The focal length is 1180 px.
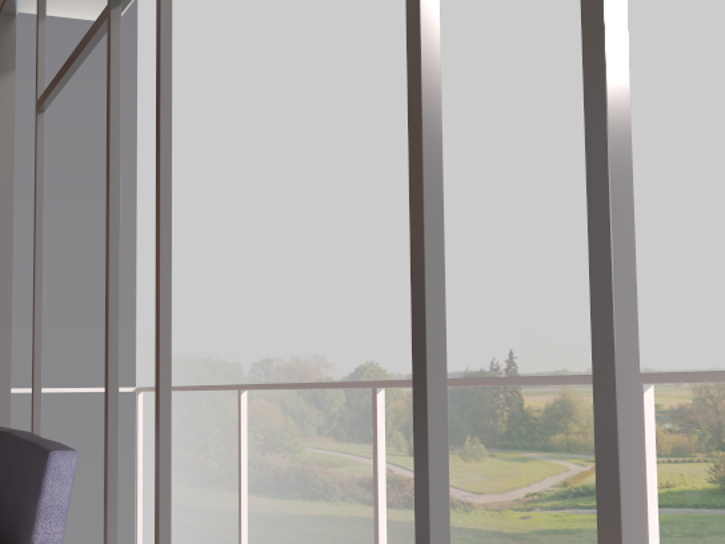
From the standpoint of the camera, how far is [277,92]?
24.1 metres

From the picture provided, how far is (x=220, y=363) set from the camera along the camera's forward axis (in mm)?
23927

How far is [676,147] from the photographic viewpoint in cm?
2201

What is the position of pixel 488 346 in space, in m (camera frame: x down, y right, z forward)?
(1.41, 2.39, 22.56)

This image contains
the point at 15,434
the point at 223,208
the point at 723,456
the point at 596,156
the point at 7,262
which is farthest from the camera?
the point at 223,208

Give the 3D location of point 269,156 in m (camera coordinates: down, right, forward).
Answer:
(-2.35, -1.89, 24.06)

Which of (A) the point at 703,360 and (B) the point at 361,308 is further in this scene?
(B) the point at 361,308

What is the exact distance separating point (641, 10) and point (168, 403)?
2060cm

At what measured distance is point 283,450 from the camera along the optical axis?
76.8ft

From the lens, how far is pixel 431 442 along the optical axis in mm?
1807

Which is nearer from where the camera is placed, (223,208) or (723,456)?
(723,456)

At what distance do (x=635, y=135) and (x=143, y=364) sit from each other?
1082cm

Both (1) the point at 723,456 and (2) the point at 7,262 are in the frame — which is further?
(1) the point at 723,456

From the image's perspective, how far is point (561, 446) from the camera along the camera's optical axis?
22.0 meters

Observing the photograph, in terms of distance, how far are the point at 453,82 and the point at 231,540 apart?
10.1 m

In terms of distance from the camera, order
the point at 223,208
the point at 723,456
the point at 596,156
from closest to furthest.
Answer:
the point at 596,156
the point at 723,456
the point at 223,208

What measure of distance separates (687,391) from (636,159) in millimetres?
4373

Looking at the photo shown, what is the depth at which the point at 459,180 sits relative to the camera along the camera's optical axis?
23.0 m

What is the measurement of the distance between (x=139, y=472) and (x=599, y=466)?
536 cm

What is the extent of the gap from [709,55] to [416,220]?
21.5 meters

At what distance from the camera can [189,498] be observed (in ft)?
78.1

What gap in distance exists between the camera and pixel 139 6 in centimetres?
2515

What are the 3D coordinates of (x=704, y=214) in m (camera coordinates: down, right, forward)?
(-1.06, 6.24, 21.77)
